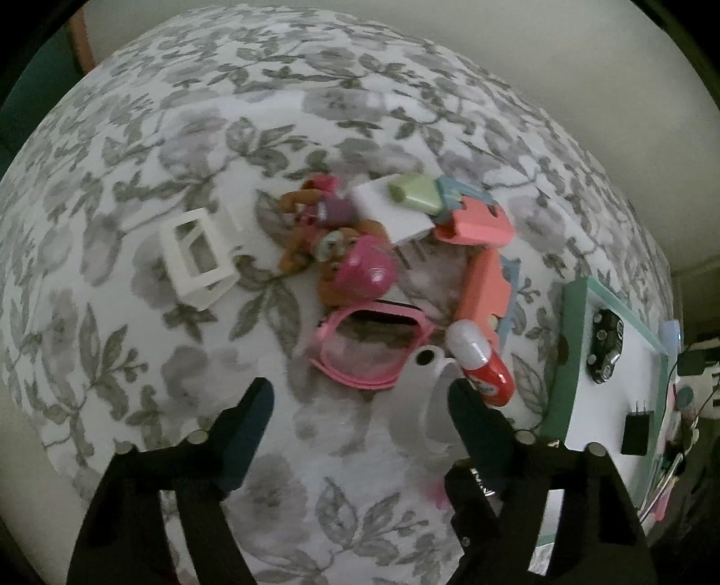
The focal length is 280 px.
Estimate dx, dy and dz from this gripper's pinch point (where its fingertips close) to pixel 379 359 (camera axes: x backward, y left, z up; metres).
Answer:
(-0.030, -0.012, 0.006)

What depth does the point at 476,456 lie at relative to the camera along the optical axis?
0.081m

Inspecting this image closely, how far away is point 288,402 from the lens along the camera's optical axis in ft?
0.478

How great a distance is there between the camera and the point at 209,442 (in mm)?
70

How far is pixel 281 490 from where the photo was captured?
0.437 ft

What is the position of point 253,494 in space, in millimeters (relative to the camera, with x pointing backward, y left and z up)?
(-129, 63, -110)

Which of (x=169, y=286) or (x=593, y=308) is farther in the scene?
(x=593, y=308)

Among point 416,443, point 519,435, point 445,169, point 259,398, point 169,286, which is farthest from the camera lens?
point 445,169

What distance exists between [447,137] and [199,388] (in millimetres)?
272

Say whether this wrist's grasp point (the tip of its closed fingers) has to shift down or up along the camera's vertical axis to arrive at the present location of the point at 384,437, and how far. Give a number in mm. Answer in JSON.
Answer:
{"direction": "down", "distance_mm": 41}

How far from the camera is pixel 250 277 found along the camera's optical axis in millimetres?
156

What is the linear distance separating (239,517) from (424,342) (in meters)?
0.158

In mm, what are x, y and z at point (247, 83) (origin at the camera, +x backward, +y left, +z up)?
(-189, 110, 224)

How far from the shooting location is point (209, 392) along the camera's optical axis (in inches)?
5.42

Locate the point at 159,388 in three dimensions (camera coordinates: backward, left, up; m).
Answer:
(-0.131, 0.121, -0.048)

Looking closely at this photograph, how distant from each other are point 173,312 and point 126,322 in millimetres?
40

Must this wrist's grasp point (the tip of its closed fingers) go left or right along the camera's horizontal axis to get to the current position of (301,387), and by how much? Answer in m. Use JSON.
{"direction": "left", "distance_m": 0.032}

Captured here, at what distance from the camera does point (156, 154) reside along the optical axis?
15.7 cm

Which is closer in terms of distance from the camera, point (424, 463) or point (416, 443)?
point (416, 443)

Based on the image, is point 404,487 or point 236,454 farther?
point 404,487

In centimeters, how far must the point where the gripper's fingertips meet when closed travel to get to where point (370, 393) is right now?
2.9

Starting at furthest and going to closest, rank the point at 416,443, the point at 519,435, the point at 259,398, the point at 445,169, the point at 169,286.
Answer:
the point at 445,169 > the point at 169,286 > the point at 416,443 > the point at 259,398 > the point at 519,435

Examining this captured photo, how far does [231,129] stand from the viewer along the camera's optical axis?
0.172 meters

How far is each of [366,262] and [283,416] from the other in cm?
9.6

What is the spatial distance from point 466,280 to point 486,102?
10.32 inches

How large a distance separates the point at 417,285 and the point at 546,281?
0.424ft

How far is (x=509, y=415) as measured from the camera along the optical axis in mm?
170
